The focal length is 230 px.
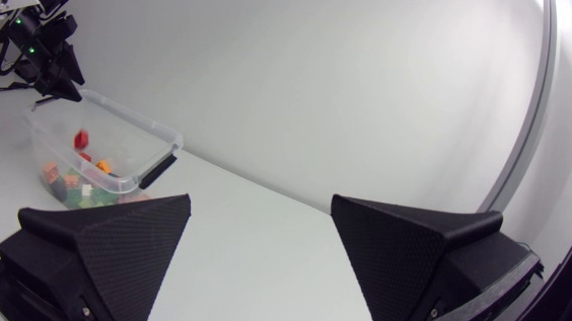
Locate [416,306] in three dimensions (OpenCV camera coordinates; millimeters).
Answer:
(41, 46, 52)

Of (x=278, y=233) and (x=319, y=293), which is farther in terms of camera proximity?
(x=278, y=233)

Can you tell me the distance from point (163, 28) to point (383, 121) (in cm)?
68.7

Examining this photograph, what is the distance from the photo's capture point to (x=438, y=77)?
0.525m

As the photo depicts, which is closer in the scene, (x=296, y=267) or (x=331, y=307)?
(x=331, y=307)

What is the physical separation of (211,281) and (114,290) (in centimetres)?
35.4

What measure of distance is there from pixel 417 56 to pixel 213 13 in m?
0.568

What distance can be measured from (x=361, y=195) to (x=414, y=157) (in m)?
0.204

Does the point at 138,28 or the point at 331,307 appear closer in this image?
the point at 331,307

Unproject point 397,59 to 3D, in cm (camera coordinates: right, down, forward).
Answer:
(30.2, -26.0, 52.1)

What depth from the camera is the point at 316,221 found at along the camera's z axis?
0.643 m

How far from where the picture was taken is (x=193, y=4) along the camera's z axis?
1.618ft

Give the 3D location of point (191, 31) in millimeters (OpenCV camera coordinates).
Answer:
(-258, -356, 528)

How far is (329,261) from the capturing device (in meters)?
0.512

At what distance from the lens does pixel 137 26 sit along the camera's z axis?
1.703ft

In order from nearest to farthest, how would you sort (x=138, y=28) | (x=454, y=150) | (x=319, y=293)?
(x=319, y=293) → (x=138, y=28) → (x=454, y=150)

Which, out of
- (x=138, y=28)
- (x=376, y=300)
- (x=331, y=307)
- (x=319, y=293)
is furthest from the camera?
(x=138, y=28)

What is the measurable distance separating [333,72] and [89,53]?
0.864m

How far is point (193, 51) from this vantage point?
551 millimetres

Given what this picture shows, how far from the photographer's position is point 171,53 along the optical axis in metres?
0.555

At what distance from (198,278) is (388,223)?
1.220 ft

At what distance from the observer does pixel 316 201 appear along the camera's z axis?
71.2 cm

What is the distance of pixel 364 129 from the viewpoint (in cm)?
60.7
